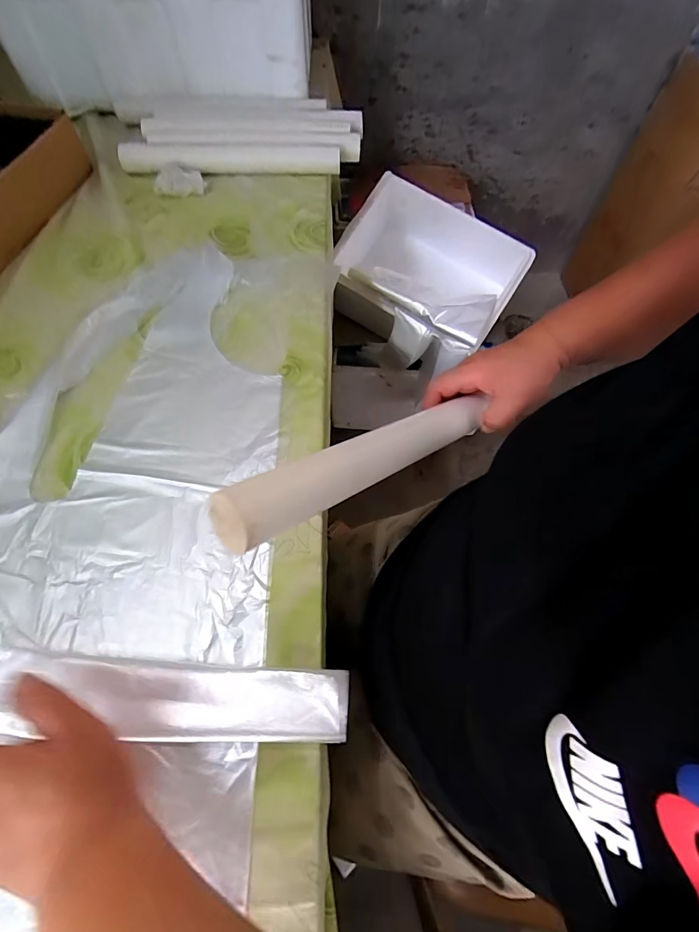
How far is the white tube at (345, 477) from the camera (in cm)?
32.5
